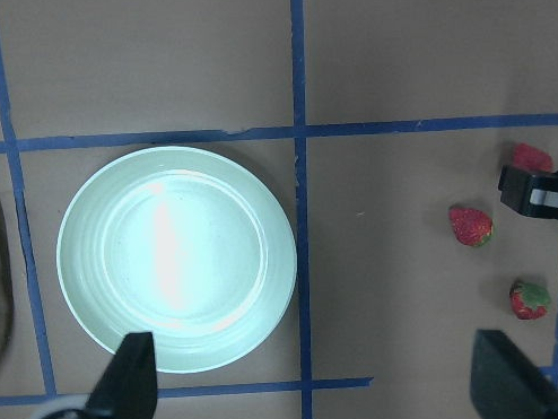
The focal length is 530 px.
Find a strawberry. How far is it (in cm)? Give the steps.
Location: (472, 225)
Edge pixels: (471, 208), (471, 246)
Size in the image = 246 - 208 = 38 px
Actual size ~ 3.2 cm
Depth = focal length * actual size / size in the image = 530 * 3.2 / 38 = 44.6 cm
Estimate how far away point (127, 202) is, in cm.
44.1
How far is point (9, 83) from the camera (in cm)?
42.3
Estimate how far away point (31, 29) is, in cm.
41.3
